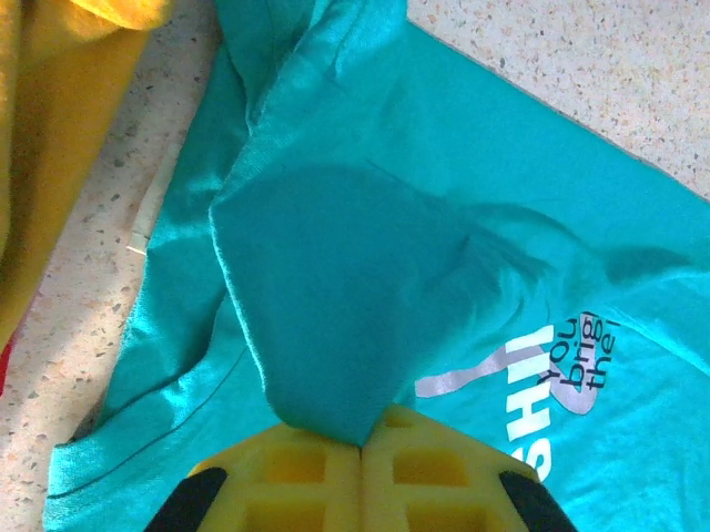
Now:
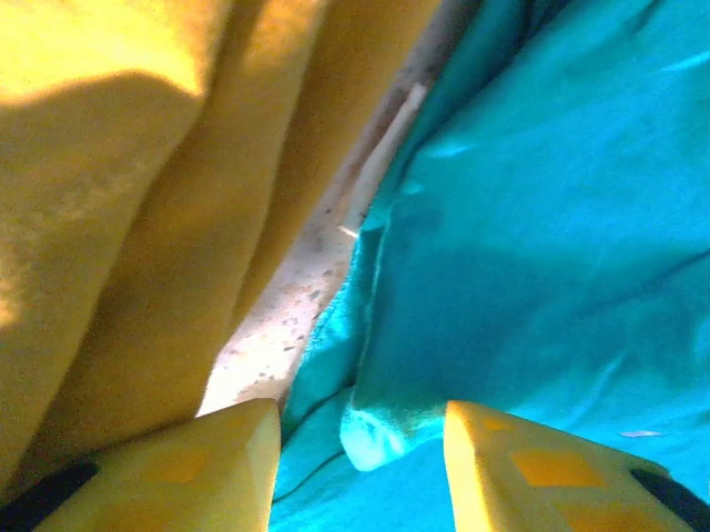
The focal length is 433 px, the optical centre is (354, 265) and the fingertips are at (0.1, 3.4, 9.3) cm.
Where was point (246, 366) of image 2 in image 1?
[64, 374]
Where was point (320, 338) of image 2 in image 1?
[128, 338]
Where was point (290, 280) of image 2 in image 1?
[93, 298]
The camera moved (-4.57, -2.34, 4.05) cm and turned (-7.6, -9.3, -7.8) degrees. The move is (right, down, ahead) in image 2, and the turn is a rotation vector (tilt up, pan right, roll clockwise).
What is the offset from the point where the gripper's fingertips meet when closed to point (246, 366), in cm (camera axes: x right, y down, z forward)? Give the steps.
Same point in image 1: (64, 374)
Lens distortion: small
Without the rotation = (64, 374) rotated by (7.6, 9.3, 7.8) degrees = (154, 276)
Disparity in x = 154 - 246 = -92 px
Pixels from centre = 154 - 354 = -200 px
Depth = (focal length × move right - pixels from centre × move ahead) / disparity = (433 × (-4.57) - (-200) × 4.05) / (-92) = (-1978.81 - (-810)) / (-92) = -1168.81 / (-92) = 12.7 cm
Right of the camera = (x - centre x) × depth / focal length = (246 - 354) × 12.7 / 433 = -3.2 cm
Down from the camera = (y - centre y) × depth / focal length = (366 - 265) × 12.7 / 433 = 3.0 cm
Offset = (right, down, depth) - fingertips = (-3.2, 3.0, 12.7) - (0.1, 3.4, 9.3) = (-3.3, -0.4, 3.4) cm
Between the fingers? no
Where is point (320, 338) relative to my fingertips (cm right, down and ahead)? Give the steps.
Same point in image 1: (128, 338)
Lens distortion: small
Without the rotation = (128, 338) rotated by (7.6, 9.3, 7.8) degrees = (209, 253)
Disparity in x = 209 - 320 = -111 px
Pixels from centre = 209 - 354 = -145 px
Depth = (focal length × move right - pixels from centre × move ahead) / disparity = (433 × (-4.57) - (-145) × 4.05) / (-111) = (-1978.81 - (-587.25)) / (-111) = -1391.56 / (-111) = 12.5 cm
Right of the camera = (x - centre x) × depth / focal length = (320 - 354) × 12.5 / 433 = -1.0 cm
Down from the camera = (y - centre y) × depth / focal length = (338 - 265) × 12.5 / 433 = 2.1 cm
Offset = (right, down, depth) - fingertips = (-1.0, 2.1, 12.5) - (0.1, 3.4, 9.3) = (-1.1, -1.3, 3.2) cm
Between the fingers? no
